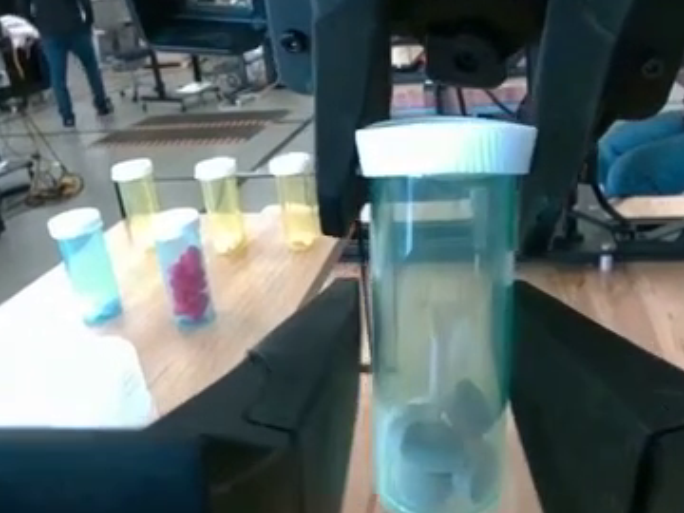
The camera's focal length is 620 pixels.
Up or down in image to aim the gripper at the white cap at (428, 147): up
